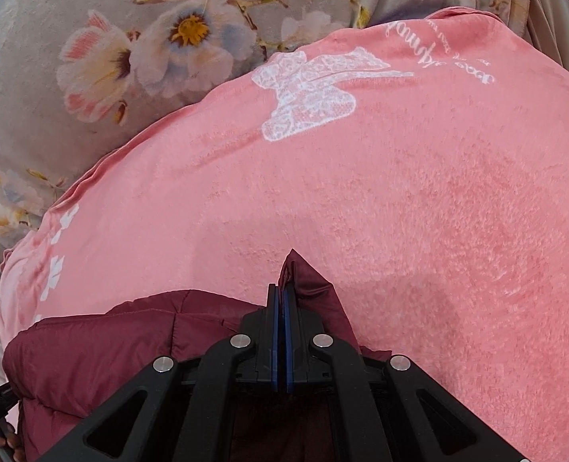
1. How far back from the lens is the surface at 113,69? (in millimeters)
270 mm or so.
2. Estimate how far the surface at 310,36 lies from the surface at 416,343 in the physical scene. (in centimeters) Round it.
The distance is about 50 cm.
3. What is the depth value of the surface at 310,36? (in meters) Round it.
It's 0.36 m away.
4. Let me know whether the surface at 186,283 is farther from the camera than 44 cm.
No
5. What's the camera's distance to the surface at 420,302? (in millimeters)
The depth is 106 mm.
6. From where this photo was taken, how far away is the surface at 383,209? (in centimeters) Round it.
Depth: 15 cm.
